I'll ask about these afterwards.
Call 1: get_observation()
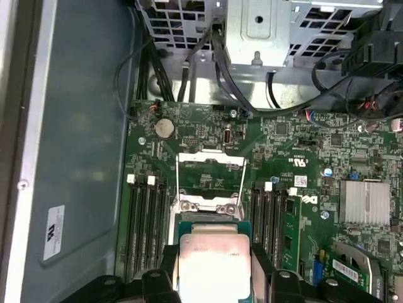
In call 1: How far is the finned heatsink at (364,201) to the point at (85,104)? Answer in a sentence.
Measured point to point, the finned heatsink at (364,201) and the point at (85,104) are 26.7 cm apart.

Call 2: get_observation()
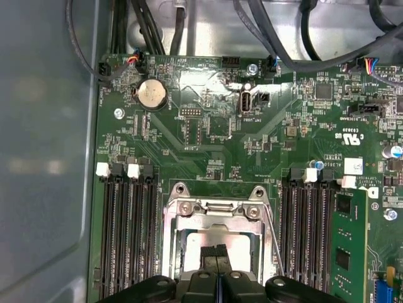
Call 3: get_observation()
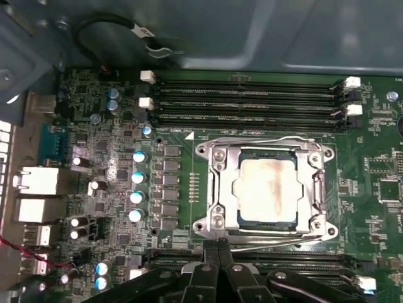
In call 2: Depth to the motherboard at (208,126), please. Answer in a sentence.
The motherboard at (208,126) lies at roughly 17.9 cm from the camera.

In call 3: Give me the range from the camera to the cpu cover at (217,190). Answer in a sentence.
The distance between the camera and the cpu cover at (217,190) comes out to 17.7 cm.

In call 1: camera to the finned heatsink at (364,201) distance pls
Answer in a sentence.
Looking through the camera, the finned heatsink at (364,201) is about 24.6 cm away.

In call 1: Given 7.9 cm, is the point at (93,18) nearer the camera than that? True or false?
false

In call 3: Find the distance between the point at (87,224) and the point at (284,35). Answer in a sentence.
The distance separating the point at (87,224) and the point at (284,35) is roughly 17.8 cm.

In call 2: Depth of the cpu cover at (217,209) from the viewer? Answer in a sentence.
The range from the camera to the cpu cover at (217,209) is 17.0 cm.

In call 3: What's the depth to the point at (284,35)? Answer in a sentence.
Measured from the camera, the point at (284,35) is 15.1 cm away.

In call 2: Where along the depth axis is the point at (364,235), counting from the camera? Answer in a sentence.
In camera coordinates, the point at (364,235) has a depth of 14.3 cm.

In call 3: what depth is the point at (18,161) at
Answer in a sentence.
The z-distance from the camera to the point at (18,161) is 15.4 cm.

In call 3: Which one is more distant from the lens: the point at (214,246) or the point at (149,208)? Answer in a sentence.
For the point at (214,246) versus the point at (149,208), the deeper object is the point at (149,208).

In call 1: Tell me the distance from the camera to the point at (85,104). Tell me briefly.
The point at (85,104) is at a depth of 17.1 cm.

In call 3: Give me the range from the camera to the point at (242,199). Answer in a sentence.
The point at (242,199) appears at a camera distance of 17.4 cm.

